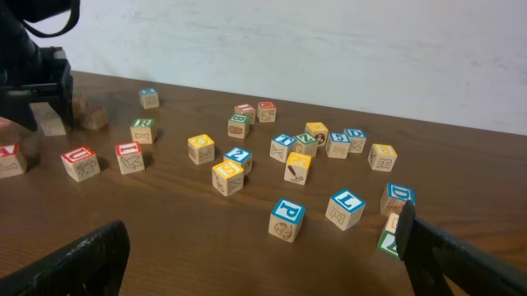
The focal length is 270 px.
Input: Check whether the width of the cube at pixel (286, 219) is under 2 cm.
(A) Yes
(B) No
Output: B
Input: how far away is the cube at pixel (286, 219) from the camera in this shot
(A) 70 cm
(B) 44 cm
(C) 28 cm
Output: C
